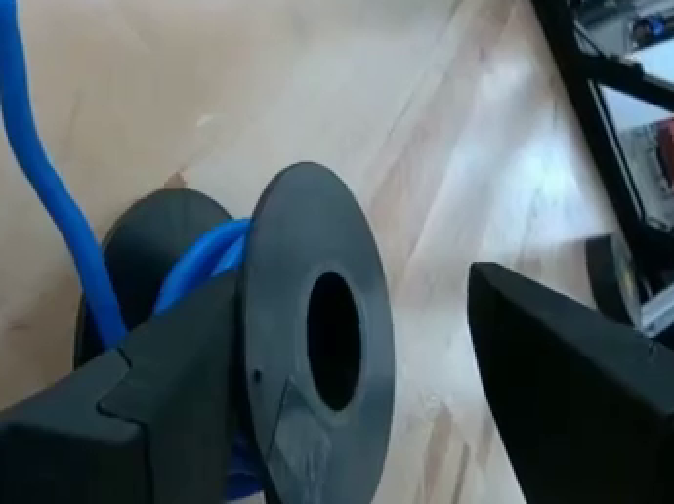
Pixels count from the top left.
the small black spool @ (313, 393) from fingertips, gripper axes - 0.7 centimeters left, 1.3 centimeters down, 1.1 centimeters back
